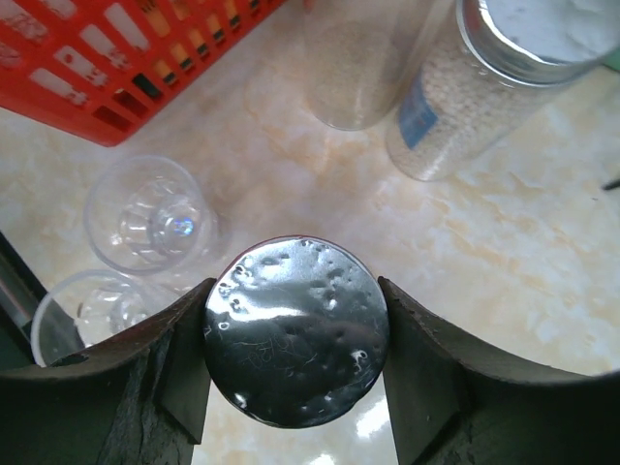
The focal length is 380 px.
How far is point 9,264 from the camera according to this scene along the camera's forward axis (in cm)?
26.7

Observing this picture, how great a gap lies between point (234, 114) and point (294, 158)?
0.181 ft

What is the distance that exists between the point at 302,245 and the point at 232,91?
0.202 m

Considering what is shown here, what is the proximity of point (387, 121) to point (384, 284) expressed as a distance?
0.577 ft

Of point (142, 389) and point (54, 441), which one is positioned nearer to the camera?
point (54, 441)

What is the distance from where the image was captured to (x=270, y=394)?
0.368 feet

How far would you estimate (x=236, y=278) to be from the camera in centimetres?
11.6

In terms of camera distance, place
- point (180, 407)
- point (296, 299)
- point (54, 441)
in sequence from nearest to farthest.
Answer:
point (54, 441) → point (180, 407) → point (296, 299)

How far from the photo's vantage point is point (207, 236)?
0.869 feet

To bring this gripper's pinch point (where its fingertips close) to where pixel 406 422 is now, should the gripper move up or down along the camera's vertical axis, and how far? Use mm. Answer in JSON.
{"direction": "down", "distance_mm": 31}

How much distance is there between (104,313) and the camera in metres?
0.260

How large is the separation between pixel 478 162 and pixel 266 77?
0.547 ft

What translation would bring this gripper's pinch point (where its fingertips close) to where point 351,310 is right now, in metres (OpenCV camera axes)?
(0.016, 0.003, -0.033)

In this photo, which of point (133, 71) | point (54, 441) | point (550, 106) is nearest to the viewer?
point (54, 441)

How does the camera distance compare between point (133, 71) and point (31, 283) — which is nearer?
point (133, 71)

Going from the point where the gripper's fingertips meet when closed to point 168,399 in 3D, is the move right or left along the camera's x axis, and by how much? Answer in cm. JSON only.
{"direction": "left", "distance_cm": 2.9}

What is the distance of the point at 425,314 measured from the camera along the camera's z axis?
10.7cm

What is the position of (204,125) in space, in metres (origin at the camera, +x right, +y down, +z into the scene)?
(-0.077, -0.081, 0.276)

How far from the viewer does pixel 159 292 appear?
249 mm

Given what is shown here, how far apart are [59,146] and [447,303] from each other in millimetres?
300

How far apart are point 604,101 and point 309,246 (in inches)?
11.43

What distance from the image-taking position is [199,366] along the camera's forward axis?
110mm

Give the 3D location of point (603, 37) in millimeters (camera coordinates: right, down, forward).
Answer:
(98, -66, 125)

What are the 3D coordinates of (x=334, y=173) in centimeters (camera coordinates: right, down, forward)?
(1.8, -4.4, 27.3)

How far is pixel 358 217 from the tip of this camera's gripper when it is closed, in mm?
131

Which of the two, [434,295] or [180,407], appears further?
[434,295]

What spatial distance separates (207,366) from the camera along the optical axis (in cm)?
11.2
